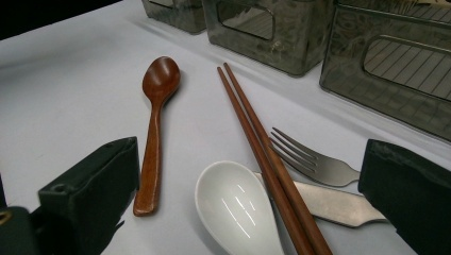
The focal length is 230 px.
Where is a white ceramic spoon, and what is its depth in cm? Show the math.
Pixel: (234, 207)
Edges: (201, 220), (269, 203)
Size in the image = √((269 - 201)² + (220 - 203)²) = 70 px
Actual size ≈ 4.1 cm
Depth = focal length · actual size / size in the image = 230 · 4.1 / 70 = 13.5 cm
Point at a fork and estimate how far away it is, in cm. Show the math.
Pixel: (328, 171)
Edges: (274, 144), (351, 182)
Size in the image = √((351 - 274)² + (182 - 144)²) = 86 px
Actual size ≈ 5.8 cm
Depth = focal length · actual size / size in the image = 230 · 5.8 / 86 = 15.5 cm
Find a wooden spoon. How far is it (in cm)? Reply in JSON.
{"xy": [162, 77], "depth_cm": 24.0}
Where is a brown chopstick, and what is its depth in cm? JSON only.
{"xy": [315, 236], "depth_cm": 11.9}
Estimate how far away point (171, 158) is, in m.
0.186
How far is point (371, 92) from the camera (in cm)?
18.5
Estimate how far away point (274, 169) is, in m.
0.155
